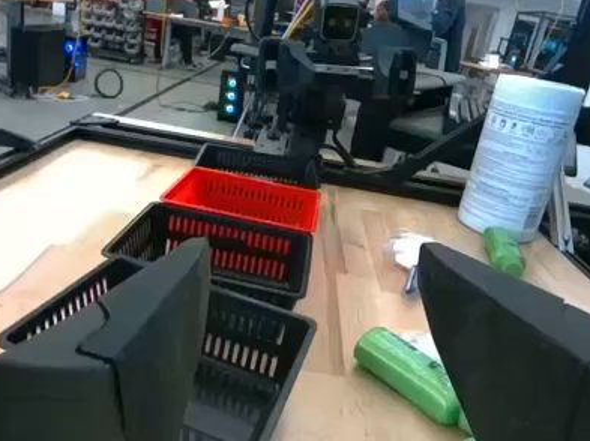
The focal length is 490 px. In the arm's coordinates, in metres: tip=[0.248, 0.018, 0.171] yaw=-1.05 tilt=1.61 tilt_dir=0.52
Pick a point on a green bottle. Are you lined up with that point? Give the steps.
Green bottle: pixel (389, 357)
Spot straight below the gripper: below the image
Offset right in the image ≈ 0.096 m
Offset up in the image ≈ 0.175 m
Image right, in the arm's axes = (cos(yaw), sin(yaw)) = (cos(-1.05), sin(-1.05)) = (0.498, -0.867)
Image up, in the arm's axes = (-sin(yaw), cos(yaw)) = (0.867, 0.498)
Move = offset right × image right + offset up × image up = 0.096 × (0.498, -0.867) + 0.175 × (0.867, 0.498) = (0.200, 0.004) m
Goal = tip + move = (0.248, 0.018) + (0.200, 0.004) = (0.448, 0.022) m
Length of the move = √(0.200² + 0.004²) = 0.200 m
Lined up (within 0.02 m)? 0.200 ≥ 0.02, so no
